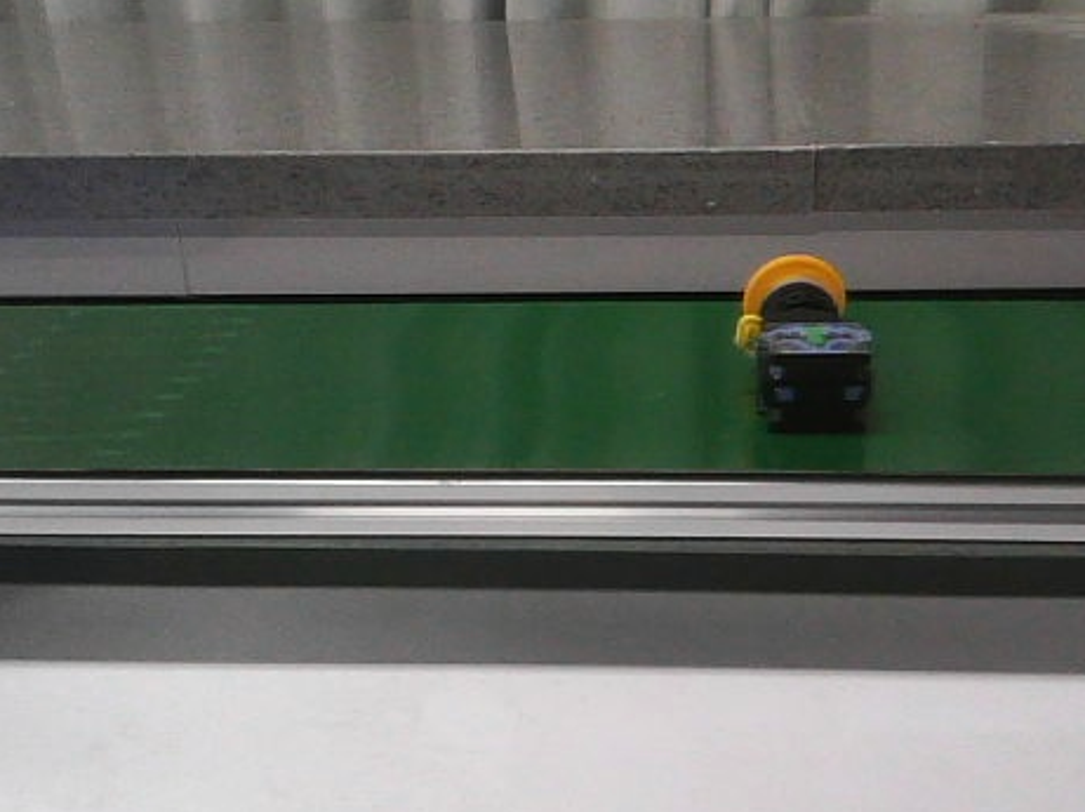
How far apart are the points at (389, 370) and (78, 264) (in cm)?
37.8
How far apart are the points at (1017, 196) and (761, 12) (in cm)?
63.8
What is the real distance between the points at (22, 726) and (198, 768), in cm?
6.3
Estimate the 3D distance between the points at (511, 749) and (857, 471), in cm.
13.3
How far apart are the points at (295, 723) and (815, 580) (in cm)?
18.5
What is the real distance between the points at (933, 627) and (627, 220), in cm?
35.7
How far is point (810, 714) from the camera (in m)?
0.356
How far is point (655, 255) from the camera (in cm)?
68.9
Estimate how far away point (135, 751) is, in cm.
34.4
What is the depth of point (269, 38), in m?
1.283
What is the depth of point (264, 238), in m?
0.690
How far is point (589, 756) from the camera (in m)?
0.342
